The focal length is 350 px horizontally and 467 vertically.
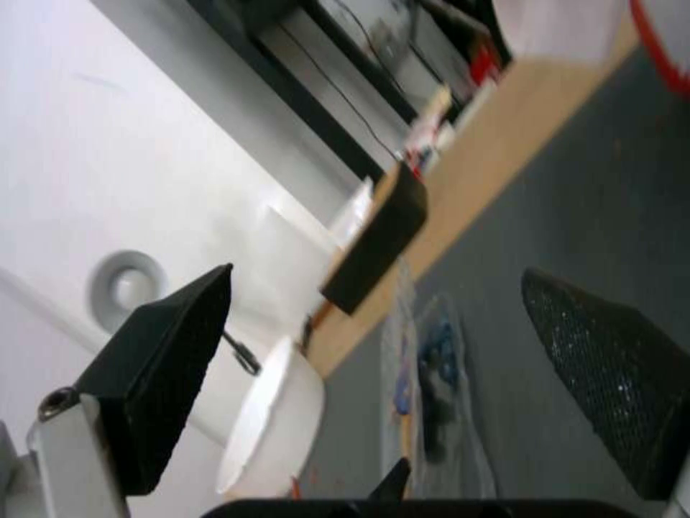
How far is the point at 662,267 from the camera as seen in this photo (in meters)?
0.22

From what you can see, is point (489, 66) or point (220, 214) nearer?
point (220, 214)

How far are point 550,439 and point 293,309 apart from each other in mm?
766

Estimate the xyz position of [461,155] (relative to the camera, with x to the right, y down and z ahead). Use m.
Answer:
(0.198, -0.137, 0.601)

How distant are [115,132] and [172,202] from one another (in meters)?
0.17

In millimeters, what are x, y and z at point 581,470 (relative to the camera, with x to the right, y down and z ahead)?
(141, 94, 207)

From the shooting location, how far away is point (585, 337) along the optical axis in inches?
3.44

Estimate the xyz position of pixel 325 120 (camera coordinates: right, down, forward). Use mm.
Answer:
(-53, -261, 856)

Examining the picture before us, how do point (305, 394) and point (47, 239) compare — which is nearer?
point (305, 394)

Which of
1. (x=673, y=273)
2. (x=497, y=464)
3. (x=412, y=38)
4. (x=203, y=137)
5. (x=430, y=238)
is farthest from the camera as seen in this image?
(x=412, y=38)

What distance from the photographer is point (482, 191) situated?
1.557 feet

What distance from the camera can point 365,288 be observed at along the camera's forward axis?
2.176 feet

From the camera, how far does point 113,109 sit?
0.76 m

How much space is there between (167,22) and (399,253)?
66.6cm

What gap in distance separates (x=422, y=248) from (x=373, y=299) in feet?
0.44

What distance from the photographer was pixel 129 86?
2.403 ft

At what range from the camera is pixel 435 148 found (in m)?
1.05

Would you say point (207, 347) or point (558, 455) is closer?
point (207, 347)

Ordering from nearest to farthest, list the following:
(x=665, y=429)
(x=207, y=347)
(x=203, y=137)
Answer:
1. (x=665, y=429)
2. (x=207, y=347)
3. (x=203, y=137)

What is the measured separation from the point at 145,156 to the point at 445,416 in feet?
2.60

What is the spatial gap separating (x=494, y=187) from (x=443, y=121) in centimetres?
75.2

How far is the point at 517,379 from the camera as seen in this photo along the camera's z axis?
278 millimetres

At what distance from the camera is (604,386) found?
8.2 centimetres
